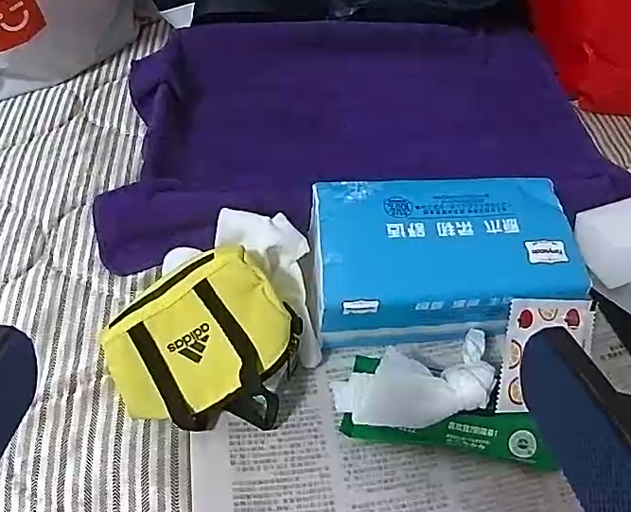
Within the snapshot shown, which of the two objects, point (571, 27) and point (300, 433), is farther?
point (571, 27)

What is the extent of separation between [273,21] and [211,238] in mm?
226

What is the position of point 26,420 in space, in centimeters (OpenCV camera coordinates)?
(-16.6, 10.3, 30.3)

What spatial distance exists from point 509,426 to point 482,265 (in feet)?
0.306

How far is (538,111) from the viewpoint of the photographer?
459 millimetres

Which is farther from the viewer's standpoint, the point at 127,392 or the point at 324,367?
the point at 324,367

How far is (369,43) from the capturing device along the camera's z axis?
1.628 feet

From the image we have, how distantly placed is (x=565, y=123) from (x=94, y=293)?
37.8 centimetres

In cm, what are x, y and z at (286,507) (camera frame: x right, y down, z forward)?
(-1.3, 13.2, 28.3)

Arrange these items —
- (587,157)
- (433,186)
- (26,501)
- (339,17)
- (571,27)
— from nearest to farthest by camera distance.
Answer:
(26,501) < (433,186) < (587,157) < (571,27) < (339,17)

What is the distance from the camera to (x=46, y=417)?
0.307 meters

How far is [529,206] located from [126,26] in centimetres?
41.1

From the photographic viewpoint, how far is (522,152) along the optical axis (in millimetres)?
445

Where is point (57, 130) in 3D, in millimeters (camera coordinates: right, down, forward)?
(-221, -102, 454)

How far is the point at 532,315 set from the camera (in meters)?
0.311

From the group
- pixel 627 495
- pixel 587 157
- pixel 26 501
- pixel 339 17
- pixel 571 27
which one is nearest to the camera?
pixel 627 495

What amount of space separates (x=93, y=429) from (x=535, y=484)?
0.813 feet

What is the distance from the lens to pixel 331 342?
1.098ft

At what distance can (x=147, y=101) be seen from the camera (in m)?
0.431

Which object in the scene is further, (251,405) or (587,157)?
(587,157)

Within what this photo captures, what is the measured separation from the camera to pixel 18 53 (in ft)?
1.406

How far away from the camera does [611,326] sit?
354mm

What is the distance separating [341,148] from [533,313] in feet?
0.663
